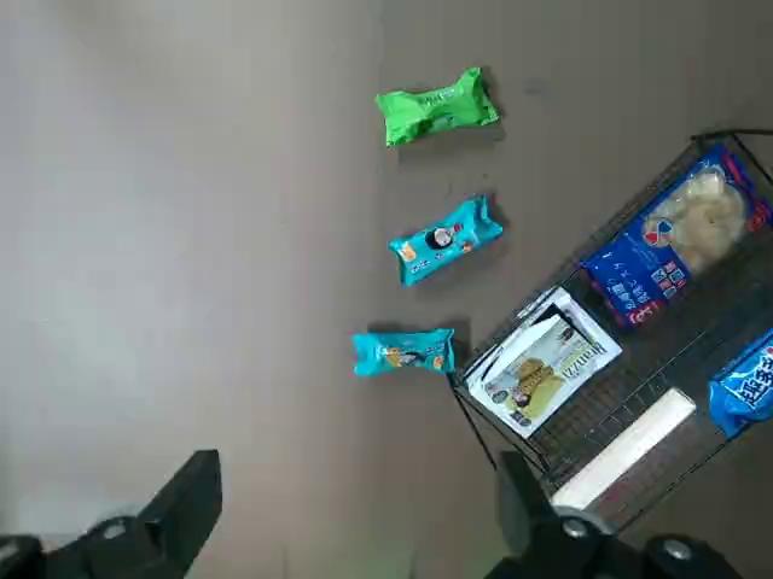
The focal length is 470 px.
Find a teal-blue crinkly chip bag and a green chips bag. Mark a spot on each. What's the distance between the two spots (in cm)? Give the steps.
Teal-blue crinkly chip bag: at (423, 252), depth ~ 53.0 cm
Green chips bag: at (457, 105), depth ~ 49.6 cm
Offset in the image plane ~ 15.8 cm
Depth offset = 53.0 - 49.6 = 3.4 cm
Straight-line distance = sqrt(offset in the image plane**2 + depth offset**2) = sqrt(15.8**2 + 3.4**2) = 16.2 cm
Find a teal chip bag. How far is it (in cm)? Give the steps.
Position in the image: (382, 352)
Edges: (357, 355), (452, 350)
Size in the image = sqrt((452 - 357)**2 + (355 - 350)**2) = 95 px
Real size ~ 11.4 cm
Distance = focal length * real size / size in the image = 470 * 11.4 / 95 = 56.4 cm
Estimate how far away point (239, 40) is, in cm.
52.0
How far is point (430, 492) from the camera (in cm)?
63.0
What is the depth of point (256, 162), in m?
0.55
